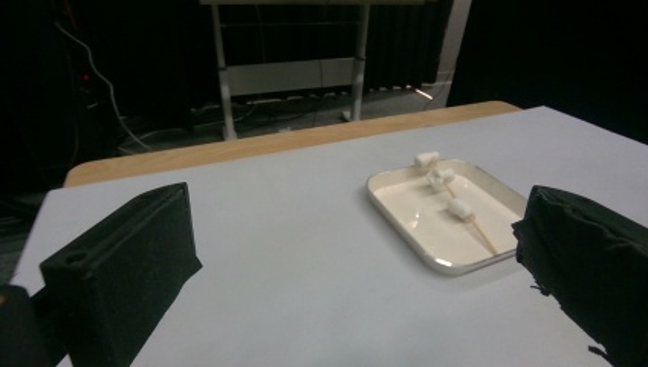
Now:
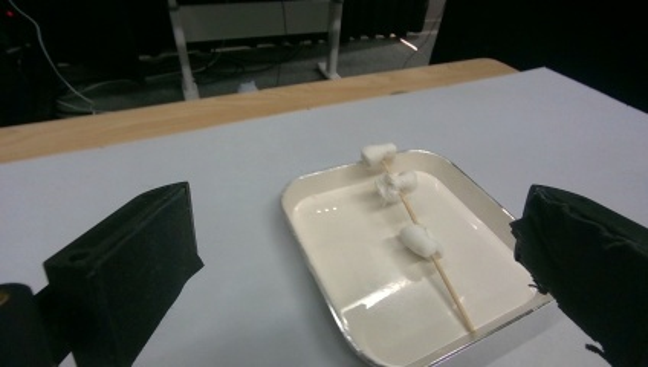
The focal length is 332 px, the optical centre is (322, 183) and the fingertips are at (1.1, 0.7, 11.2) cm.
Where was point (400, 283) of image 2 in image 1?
[450, 234]
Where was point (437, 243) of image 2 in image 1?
[472, 208]
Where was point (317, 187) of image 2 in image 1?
[387, 181]
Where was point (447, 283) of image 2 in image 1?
[481, 233]
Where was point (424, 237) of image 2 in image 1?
[463, 204]
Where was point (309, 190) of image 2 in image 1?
[382, 182]
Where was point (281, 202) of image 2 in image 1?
[368, 187]
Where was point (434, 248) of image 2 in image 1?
[470, 210]
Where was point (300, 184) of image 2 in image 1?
[378, 177]
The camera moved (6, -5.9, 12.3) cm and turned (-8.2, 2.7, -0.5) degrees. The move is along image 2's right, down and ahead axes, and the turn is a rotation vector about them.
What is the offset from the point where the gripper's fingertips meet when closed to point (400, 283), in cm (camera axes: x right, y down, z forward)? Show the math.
Match in image 1: (450, 234)
Lens distortion: small
Without the rotation = (450, 234) rotated by (8.2, -2.7, 0.5) degrees = (431, 187)
Parallax in y = 187 - 283 = -96 px
Pixels from centre = 187 - 183 = 4 px
Depth = (focal length * move down - pixels from centre * move ahead) / parallax = (332 * (-5.9) - 4 * 12.3) / (-96) = (-1958.8 - 49.2) / (-96) = -2008 / (-96) = 20.9 cm
Right of the camera = (x - centre x) * depth / focal length = (400 - 322) * 20.9 / 332 = 4.9 cm
Down from the camera = (y - centre y) * depth / focal length = (283 - 183) * 20.9 / 332 = 6.3 cm
From the fingertips = (right, down, depth) - fingertips = (4.9, 6.3, 20.9) - (1.1, 0.7, 11.2) = (3.8, 5.6, 9.7) cm
If I closed now, would that point be between the fingertips? no
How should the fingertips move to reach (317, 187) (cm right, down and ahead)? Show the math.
Match in image 1: (387, 181)
Lens distortion: small
Without the rotation = (387, 181) rotated by (8.2, -2.7, 0.5) degrees = (372, 134)
Parallax in x = 372 - 317 = 55 px
Pixels from centre = 372 - 322 = 50 px
Depth = (focal length * move right - pixels from centre * move ahead) / parallax = (332 * 6 - 50 * 12.3) / 55 = (1992 - 615) / 55 = 1377 / 55 = 25.0 cm
Right of the camera = (x - centre x) * depth / focal length = (317 - 322) * 25.0 / 332 = -0.4 cm
Down from the camera = (y - centre y) * depth / focal length = (187 - 183) * 25.0 / 332 = 0.3 cm
From the fingertips = (right, down, depth) - fingertips = (-0.4, 0.3, 25.0) - (1.1, 0.7, 11.2) = (-1.5, -0.4, 13.8) cm
If I closed now, would that point be between the fingertips? no
